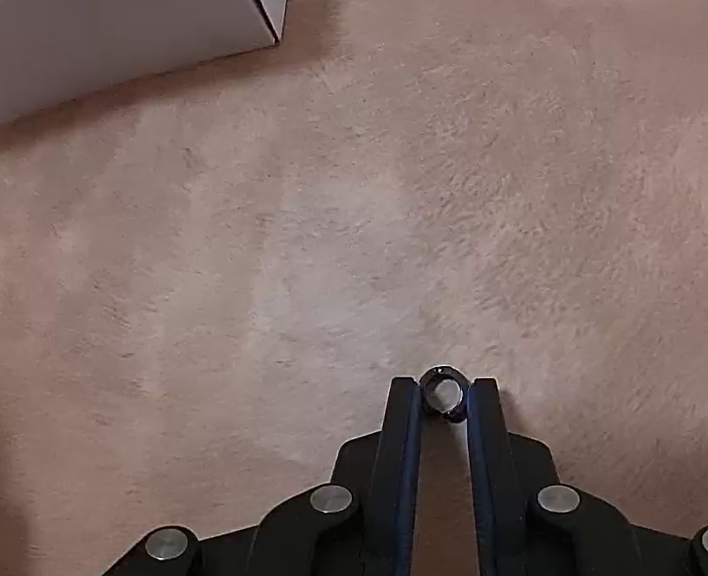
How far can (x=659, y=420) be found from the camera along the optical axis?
11.7cm

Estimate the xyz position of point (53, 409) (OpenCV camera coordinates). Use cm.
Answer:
(-10.6, 4.2, 16.3)

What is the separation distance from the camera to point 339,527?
2.87 inches

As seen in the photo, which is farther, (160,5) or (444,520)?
(160,5)

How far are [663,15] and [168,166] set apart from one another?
0.178 meters

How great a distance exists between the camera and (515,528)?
0.072 m

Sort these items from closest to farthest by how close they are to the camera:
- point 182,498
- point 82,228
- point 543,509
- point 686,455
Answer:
point 543,509 < point 686,455 < point 182,498 < point 82,228

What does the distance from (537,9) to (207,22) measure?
111mm

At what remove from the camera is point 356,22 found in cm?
16.9

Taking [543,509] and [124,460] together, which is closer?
[543,509]

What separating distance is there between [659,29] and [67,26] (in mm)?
203

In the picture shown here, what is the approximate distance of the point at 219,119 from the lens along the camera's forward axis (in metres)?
0.172

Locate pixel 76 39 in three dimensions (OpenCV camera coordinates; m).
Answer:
(-0.103, -0.085, 0.158)

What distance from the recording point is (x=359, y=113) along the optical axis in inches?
6.25

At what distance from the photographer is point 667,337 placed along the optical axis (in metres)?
0.122

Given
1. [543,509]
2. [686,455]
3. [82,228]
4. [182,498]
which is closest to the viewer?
[543,509]

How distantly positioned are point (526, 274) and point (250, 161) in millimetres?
91

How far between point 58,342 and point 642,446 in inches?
7.28

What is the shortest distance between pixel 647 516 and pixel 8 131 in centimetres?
28.7

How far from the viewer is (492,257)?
138mm

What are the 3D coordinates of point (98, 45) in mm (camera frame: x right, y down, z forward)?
(-96, -84, 163)

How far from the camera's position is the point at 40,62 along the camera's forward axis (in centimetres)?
16.7

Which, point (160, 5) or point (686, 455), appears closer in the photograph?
point (686, 455)
